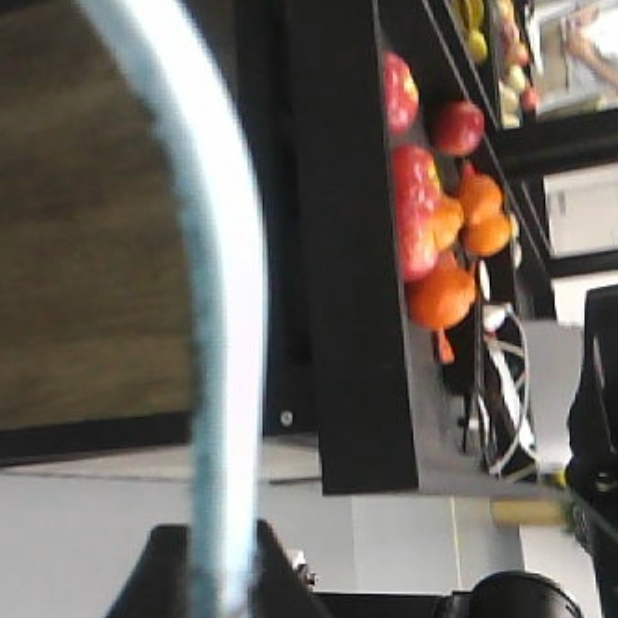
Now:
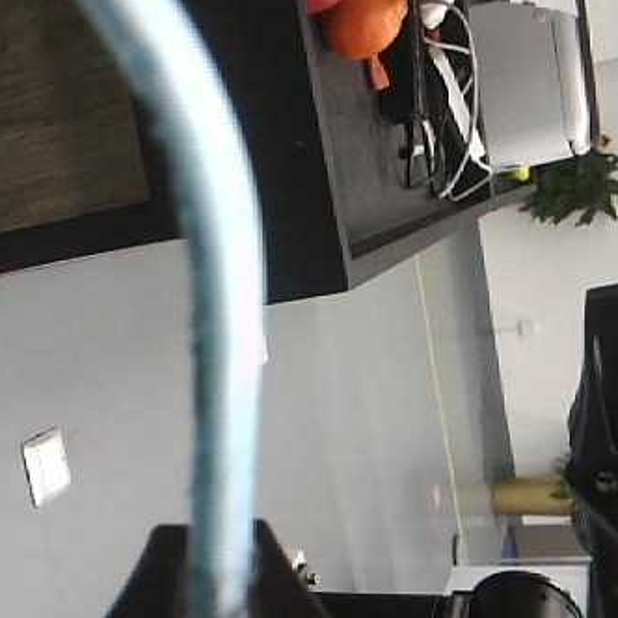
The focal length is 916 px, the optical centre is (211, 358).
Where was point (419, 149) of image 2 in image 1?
[474, 423]
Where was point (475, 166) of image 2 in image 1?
[523, 453]
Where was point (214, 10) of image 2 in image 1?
[330, 262]
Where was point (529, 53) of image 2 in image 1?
[575, 368]
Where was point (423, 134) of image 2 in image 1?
[479, 410]
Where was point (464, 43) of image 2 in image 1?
[519, 344]
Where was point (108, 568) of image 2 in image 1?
out of view
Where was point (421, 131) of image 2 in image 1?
[477, 406]
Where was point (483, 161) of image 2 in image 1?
[531, 449]
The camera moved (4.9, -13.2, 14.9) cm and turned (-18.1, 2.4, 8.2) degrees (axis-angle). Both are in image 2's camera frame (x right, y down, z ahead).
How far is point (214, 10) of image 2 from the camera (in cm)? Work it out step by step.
Match in image 1: (330, 262)
Lens distortion: small
Without the rotation = (330, 262) rotated by (18.1, -2.4, -8.2) degrees = (262, -65)
Shift in y = -65 − 10 = -75 px
Pixels from centre = -65 − 358 = -423 px
Depth = (focal length × move down − pixels from centre × move ahead) ÷ shift = (916 × (-13.2) − (-423) × 14.9) ÷ (-75) = (-12091.2 − (-6302.7)) ÷ (-75) = -5788.5 ÷ (-75) = 77.2 cm
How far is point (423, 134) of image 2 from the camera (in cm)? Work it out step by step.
Match in image 1: (479, 410)
Lens distortion: small
Without the rotation = (479, 410) rotated by (18.1, -2.4, -8.2) degrees = (431, 79)
Shift in y = 79 − 134 = -55 px
Pixels from centre = 79 − 358 = -279 px
Depth = (focal length × move down − pixels from centre × move ahead) ÷ shift = (916 × (-13.2) − (-279) × 14.9) ÷ (-55) = (-12091.2 − (-4157.1)) ÷ (-55) = -7934.1 ÷ (-55) = 144.3 cm
